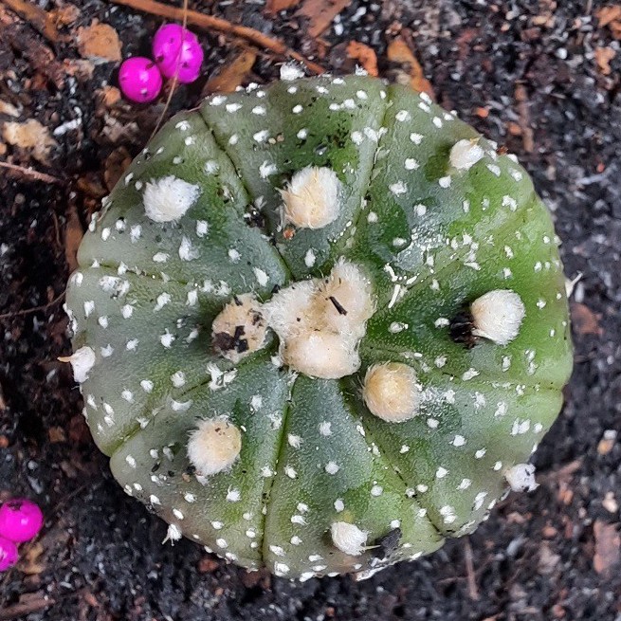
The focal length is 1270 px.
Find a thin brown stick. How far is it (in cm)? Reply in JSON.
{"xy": [470, 570], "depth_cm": 12.6}
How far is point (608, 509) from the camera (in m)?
0.13
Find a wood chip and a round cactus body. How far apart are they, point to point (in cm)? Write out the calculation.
Wood chip: at (409, 66), depth ≈ 12.6 cm
Round cactus body: at (320, 325), depth ≈ 9.6 cm
Gap across the image ≈ 2.7 cm
Depth gap = 12.6 − 9.6 = 3.0 cm
Straight-line distance = √(gap across the image² + depth gap²) = √(2.7² + 3.0²) = 4.0 cm
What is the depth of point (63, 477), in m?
0.12
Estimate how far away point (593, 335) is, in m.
0.13
